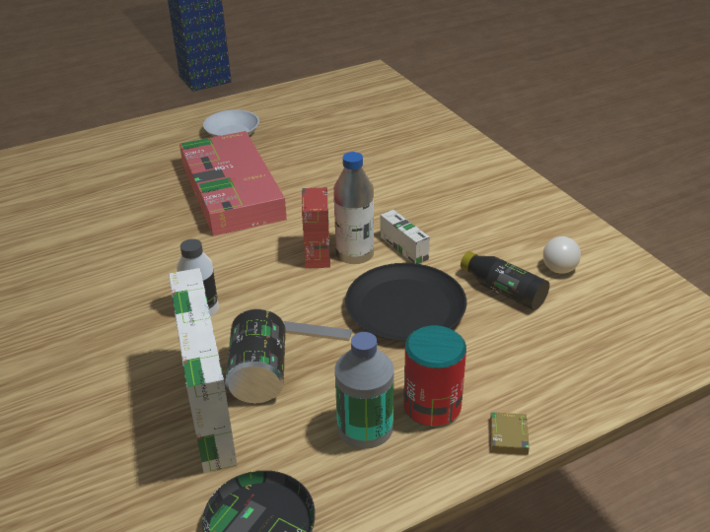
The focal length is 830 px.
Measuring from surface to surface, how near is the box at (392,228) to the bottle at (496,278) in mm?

62 mm

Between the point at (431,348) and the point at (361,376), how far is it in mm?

98 mm

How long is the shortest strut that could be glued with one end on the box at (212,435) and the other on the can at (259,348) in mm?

5 mm

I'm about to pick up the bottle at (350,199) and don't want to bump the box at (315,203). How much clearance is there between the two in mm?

10 mm

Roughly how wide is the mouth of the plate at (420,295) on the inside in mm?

171 mm

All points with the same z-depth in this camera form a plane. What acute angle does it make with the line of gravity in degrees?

37 degrees

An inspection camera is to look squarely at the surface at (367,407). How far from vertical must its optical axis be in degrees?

90 degrees

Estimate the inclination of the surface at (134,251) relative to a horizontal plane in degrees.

0 degrees

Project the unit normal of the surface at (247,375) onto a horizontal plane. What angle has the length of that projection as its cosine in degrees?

0 degrees

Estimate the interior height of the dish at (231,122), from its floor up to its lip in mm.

23 mm

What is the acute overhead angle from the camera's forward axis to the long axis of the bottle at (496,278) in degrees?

48 degrees

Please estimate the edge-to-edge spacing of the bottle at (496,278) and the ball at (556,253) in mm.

48 mm

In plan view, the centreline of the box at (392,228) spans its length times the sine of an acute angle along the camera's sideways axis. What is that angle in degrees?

34 degrees

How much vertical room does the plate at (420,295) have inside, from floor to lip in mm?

14 mm

